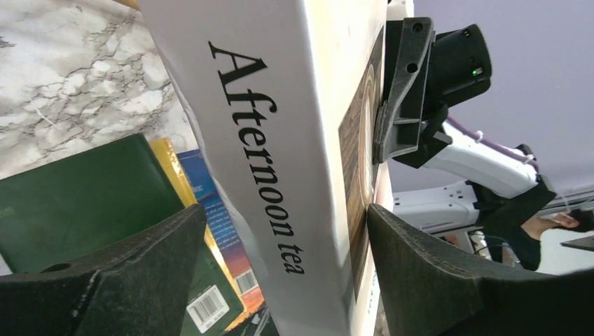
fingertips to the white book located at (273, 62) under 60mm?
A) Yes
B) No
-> B) No
